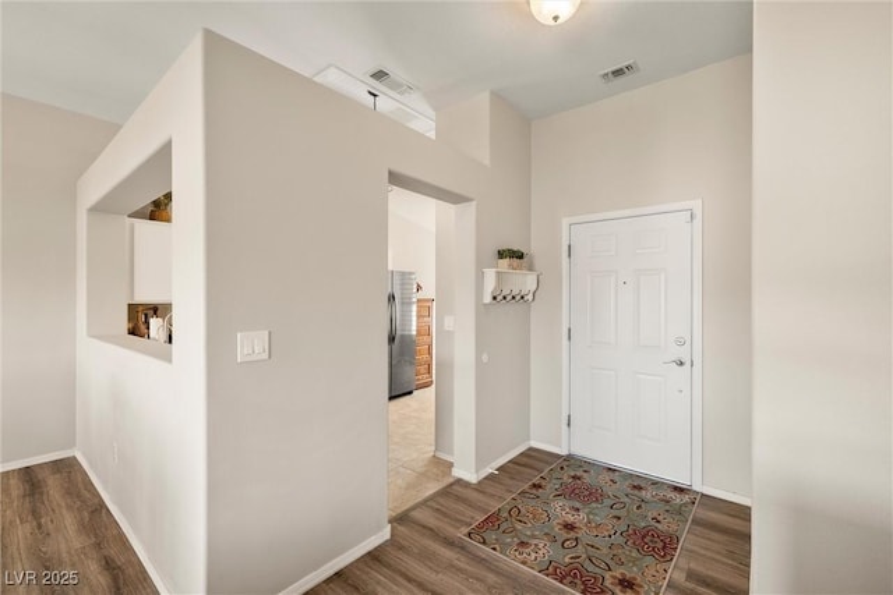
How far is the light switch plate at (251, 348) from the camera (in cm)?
176.1
